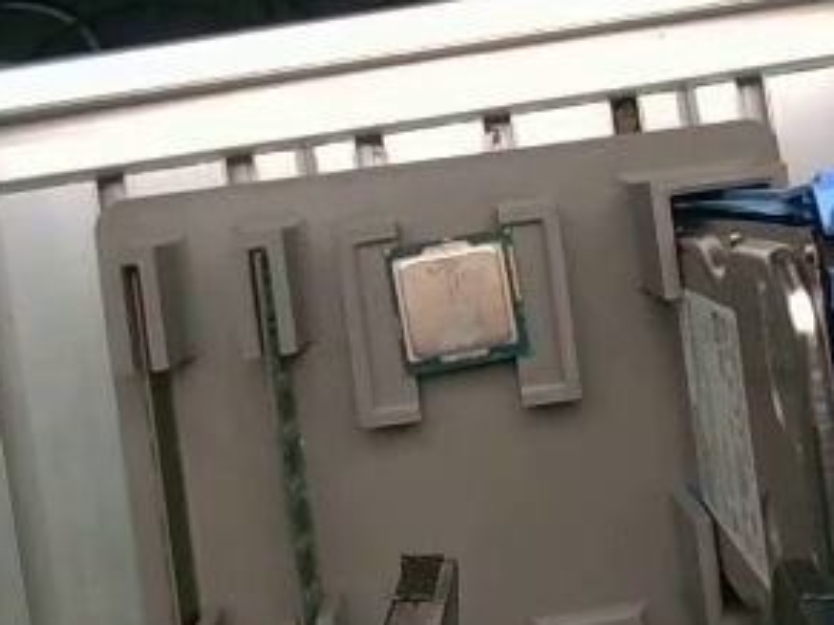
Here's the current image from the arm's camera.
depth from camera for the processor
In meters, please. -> 0.328 metres.
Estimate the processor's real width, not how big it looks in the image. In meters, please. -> 0.036 metres.
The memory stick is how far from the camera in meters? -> 0.320 metres.
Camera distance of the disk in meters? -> 0.226 metres.
